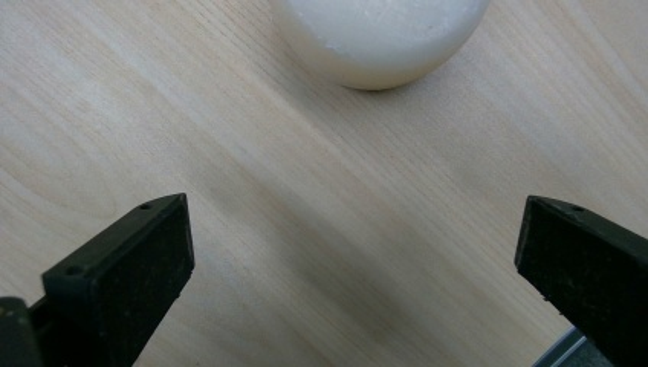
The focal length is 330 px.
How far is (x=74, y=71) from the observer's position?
120 millimetres

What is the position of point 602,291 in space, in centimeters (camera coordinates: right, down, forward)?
(5.5, 2.1, 6.5)

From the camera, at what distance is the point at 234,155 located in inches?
4.89

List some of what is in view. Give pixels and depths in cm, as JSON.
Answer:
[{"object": "ball", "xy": [381, 38], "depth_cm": 8.5}]

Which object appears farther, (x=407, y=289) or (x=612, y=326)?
(x=407, y=289)

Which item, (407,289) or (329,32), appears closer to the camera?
(329,32)

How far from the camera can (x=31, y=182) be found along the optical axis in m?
0.124

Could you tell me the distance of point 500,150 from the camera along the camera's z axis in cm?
12.6

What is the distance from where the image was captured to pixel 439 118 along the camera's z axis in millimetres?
125

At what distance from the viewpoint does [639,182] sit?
0.129m

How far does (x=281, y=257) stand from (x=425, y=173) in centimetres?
6.4

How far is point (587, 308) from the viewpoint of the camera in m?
0.068

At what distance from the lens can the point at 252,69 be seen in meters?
0.121

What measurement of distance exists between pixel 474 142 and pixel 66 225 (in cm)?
16.0

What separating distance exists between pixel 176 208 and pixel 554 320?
15.1 centimetres

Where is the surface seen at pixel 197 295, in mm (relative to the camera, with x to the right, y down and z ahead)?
(-49, 44, 131)

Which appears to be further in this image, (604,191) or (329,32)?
(604,191)

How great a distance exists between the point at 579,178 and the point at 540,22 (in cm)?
6.1
